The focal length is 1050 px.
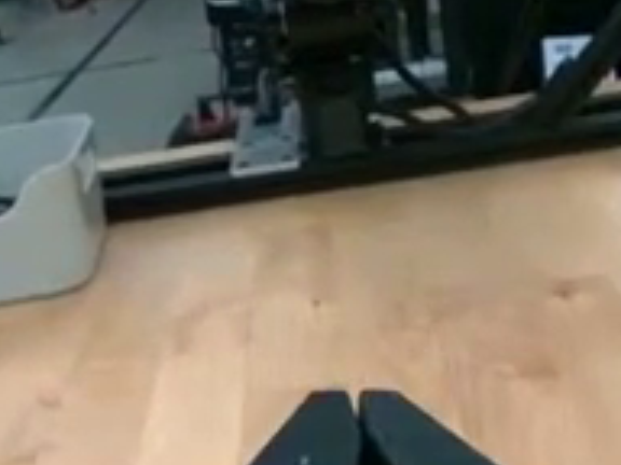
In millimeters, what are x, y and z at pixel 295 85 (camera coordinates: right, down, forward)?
(-11, -103, 747)

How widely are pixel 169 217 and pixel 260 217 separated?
72mm

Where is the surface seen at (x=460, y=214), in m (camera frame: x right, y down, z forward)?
(0.093, -0.011, 0.665)

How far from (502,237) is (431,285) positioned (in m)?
0.07

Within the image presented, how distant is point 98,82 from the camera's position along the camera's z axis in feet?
16.21

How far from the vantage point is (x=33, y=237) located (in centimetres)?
62.5

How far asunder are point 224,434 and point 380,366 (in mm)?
83

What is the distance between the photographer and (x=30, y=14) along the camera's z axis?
5.83 meters

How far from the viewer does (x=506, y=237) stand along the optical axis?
61.9 cm

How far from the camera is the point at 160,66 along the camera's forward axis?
5042mm

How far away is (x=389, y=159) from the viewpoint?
745 mm

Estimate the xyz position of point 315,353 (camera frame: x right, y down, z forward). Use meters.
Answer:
(0.002, 0.060, 0.517)

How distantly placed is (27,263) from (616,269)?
0.34 metres

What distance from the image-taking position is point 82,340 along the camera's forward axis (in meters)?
0.57

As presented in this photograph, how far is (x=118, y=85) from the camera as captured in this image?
190.28 inches

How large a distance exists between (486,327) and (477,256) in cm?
9.0

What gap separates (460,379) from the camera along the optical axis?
472 millimetres

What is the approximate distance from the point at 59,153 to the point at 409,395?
14.23 inches
